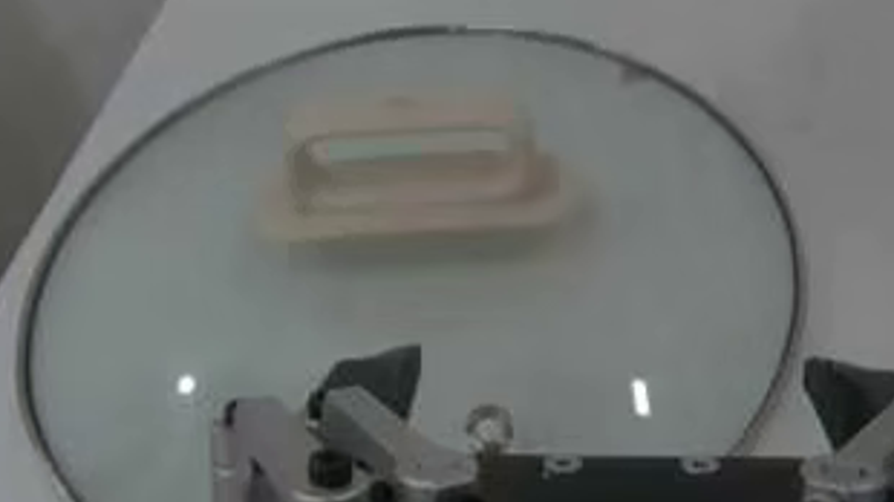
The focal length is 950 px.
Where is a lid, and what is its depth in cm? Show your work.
Position in the image: (480, 194)
Endpoints: (25, 395), (767, 178)
Span in pixels = √((767 - 25)² + (395 - 178)²) = 773 px
Physical span ≈ 27.7 cm
Distance from the camera = focal length · physical span / span in pixels = 950 · 27.7 / 773 = 34.0 cm
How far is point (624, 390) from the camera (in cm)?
30.8
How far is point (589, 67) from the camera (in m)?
0.437
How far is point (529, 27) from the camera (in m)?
0.469
